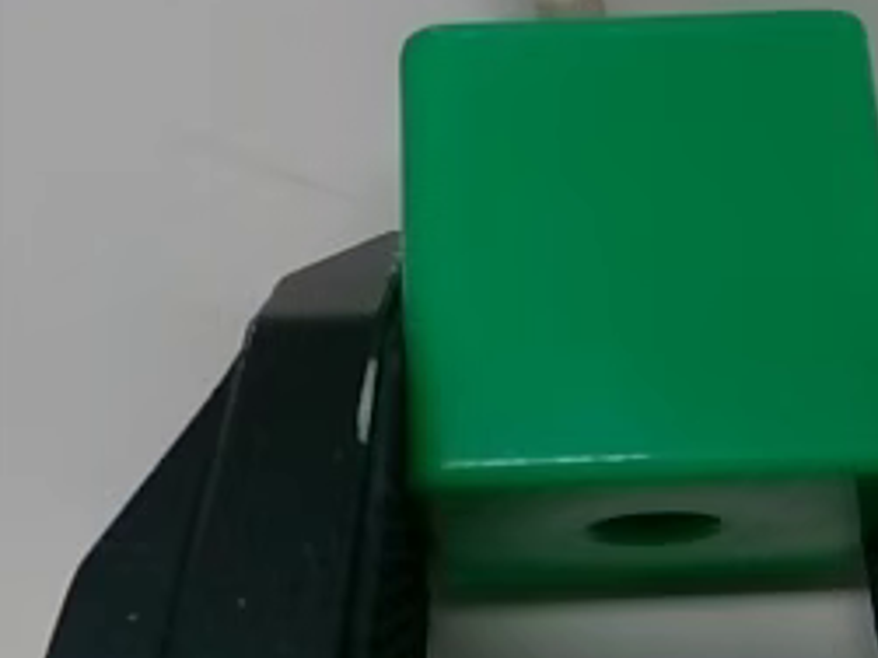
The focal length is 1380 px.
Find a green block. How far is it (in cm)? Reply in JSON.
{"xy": [655, 302], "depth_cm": 7.6}
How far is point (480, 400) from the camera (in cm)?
7.4
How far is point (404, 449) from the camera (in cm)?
7.3
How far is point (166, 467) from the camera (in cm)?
6.8
